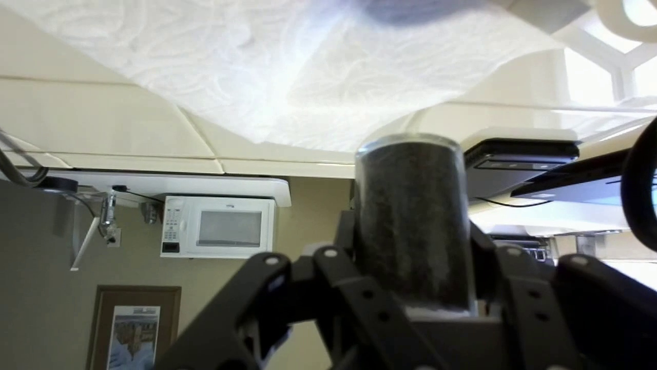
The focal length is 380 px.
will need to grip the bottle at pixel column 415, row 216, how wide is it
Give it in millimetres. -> 41 millimetres, roughly.
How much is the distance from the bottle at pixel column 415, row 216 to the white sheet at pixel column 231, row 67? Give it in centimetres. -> Around 10.8 centimetres, point to point.
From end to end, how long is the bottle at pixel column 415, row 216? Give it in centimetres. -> I'd guess 5.8 centimetres.
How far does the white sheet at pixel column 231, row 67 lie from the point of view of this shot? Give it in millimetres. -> 171 millimetres or so.
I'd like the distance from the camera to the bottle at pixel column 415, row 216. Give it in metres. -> I'd estimate 0.127 metres.
